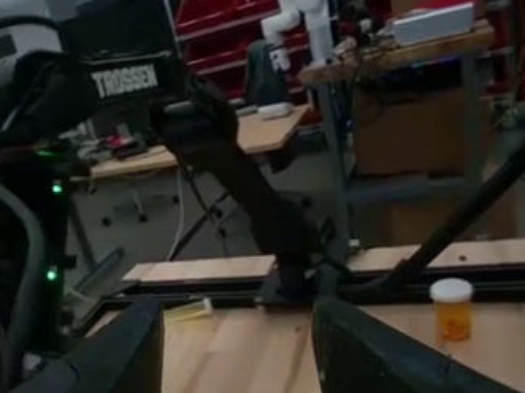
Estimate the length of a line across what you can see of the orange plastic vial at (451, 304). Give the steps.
Real span: about 7.8 cm
Opposite edges: (451, 279), (451, 341)
Span in the image = 341 - 279 = 62 px
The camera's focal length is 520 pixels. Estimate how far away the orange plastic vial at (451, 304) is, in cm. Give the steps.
Distance from the camera = focal length * real span / span in the image = 520 * 7.8 / 62 = 65.4 cm
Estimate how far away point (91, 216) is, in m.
4.335
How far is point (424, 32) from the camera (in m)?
2.065
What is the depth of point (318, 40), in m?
2.207
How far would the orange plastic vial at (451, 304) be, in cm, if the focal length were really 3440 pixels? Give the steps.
Distance from the camera = focal length * real span / span in the image = 3440 * 7.8 / 62 = 432.8 cm
